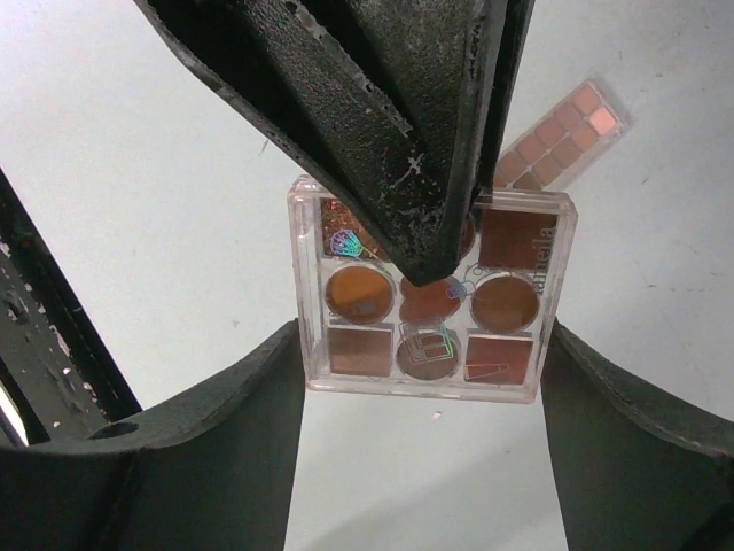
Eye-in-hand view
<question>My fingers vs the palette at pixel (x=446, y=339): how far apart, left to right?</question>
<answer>6 millimeters right</answer>
